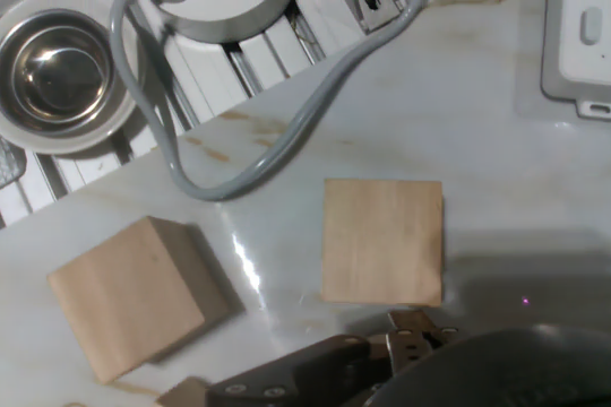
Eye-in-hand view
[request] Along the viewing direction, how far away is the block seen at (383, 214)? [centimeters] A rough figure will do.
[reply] 25 cm.
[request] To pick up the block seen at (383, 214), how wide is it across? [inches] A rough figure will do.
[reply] 2 in.
